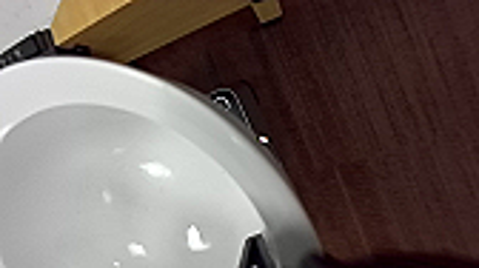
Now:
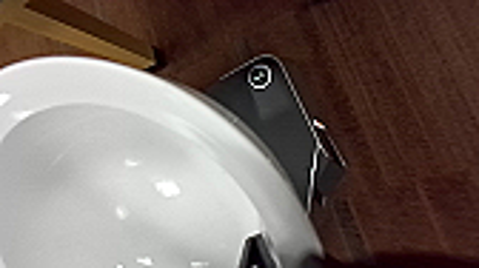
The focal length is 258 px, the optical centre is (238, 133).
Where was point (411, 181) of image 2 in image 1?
[331, 166]
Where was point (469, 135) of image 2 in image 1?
[368, 135]
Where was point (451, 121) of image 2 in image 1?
[358, 124]
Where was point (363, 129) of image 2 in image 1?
[300, 130]
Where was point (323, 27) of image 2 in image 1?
[270, 48]
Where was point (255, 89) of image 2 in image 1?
hidden
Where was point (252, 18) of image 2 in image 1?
[213, 35]
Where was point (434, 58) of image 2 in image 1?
[348, 79]
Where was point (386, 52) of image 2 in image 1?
[316, 72]
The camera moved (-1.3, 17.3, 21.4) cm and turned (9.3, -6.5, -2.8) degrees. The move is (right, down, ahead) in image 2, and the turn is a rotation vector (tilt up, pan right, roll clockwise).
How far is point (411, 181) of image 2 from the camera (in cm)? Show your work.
In image 1: (331, 166)
Lens distortion: small
With the camera's turn undone = (331, 166) rotated by (-9.3, 6.5, 2.8) degrees = (367, 218)
Parallax in x = 367 − 411 = -44 px
Pixels from centre = 367 − 238 = 129 px
Depth = (focal length × move right − pixels from centre × move ahead) / parallax = (258 × (-1.3) − 129 × 21.4) / (-44) = (-335.4 − 2760.6) / (-44) = -3096 / (-44) = 70.4 cm
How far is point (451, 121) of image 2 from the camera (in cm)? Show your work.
In image 1: (358, 124)
Lens distortion: small
With the camera's turn undone = (358, 124) rotated by (-9.3, 6.5, 2.8) degrees = (396, 174)
Parallax in x = 396 − 451 = -55 px
Pixels from centre = 396 − 238 = 158 px
Depth = (focal length × move right − pixels from centre × move ahead) / parallax = (258 × (-1.3) − 158 × 21.4) / (-55) = (-335.4 − 3381.2) / (-55) = -3716.6 / (-55) = 67.6 cm
